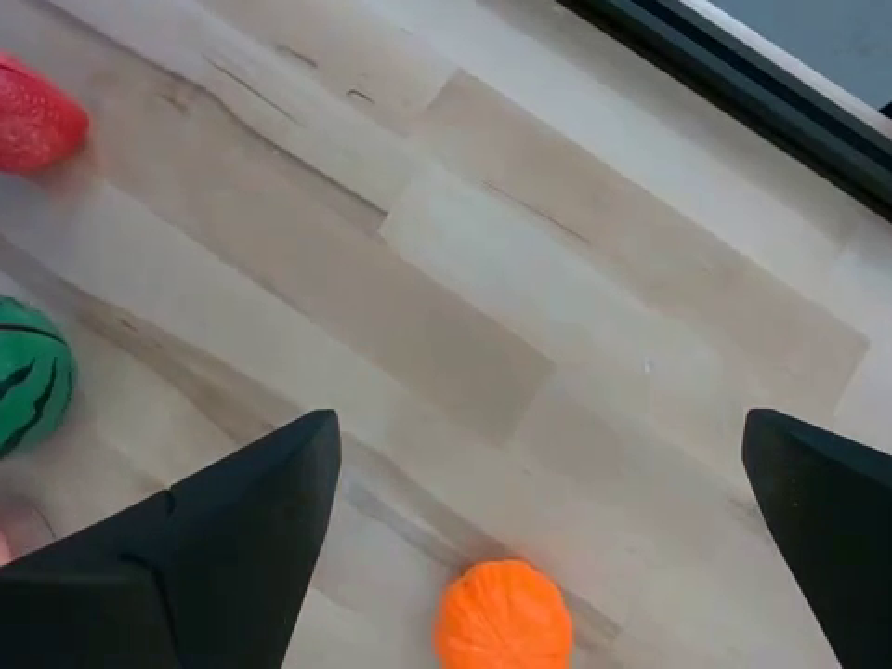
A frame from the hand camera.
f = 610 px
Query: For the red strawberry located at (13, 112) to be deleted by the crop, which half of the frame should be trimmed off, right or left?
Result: Left
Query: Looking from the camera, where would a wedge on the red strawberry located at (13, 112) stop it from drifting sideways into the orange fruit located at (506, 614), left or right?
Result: Right
